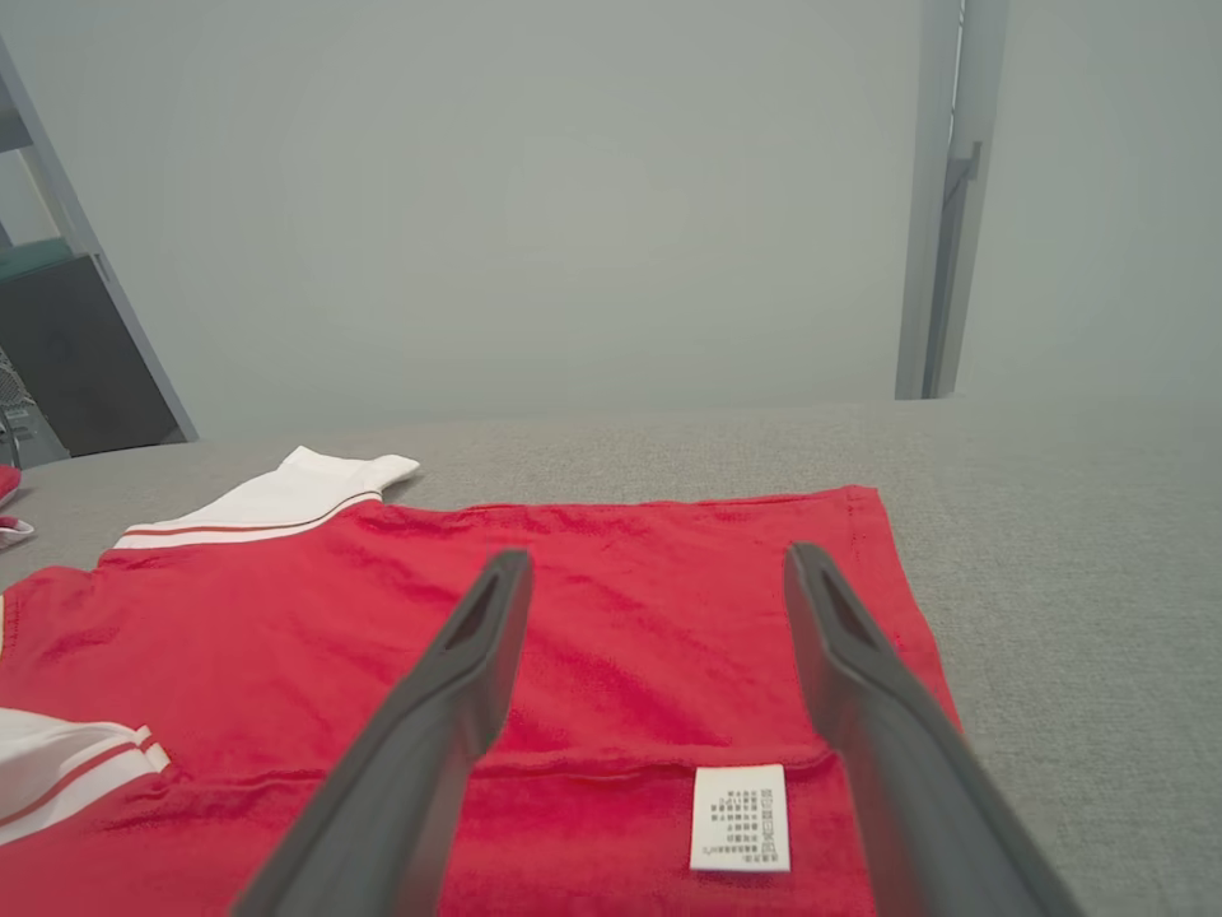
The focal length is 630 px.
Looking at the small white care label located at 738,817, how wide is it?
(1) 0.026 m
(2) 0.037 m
1
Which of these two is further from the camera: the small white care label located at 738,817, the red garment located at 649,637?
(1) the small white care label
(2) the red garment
2
